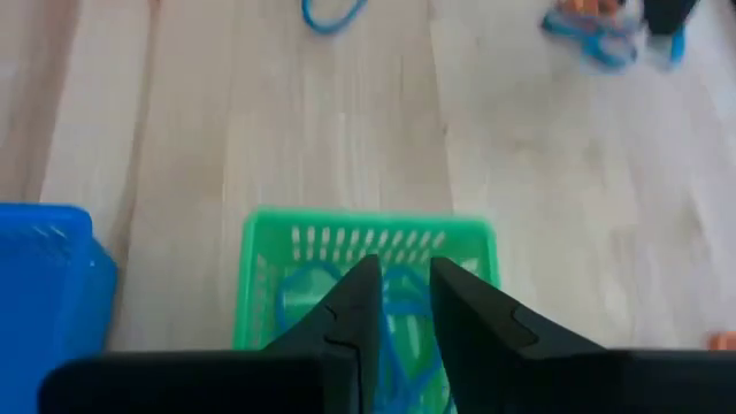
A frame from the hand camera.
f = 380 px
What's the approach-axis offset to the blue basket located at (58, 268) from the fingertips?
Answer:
6.9 cm forward.
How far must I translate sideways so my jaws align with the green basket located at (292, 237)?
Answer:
Maybe 4.7 cm to the left.
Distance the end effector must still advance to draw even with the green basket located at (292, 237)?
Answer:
6.5 cm from the fingertips.
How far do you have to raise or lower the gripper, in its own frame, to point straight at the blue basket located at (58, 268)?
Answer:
Move the gripper 3.9 cm down.
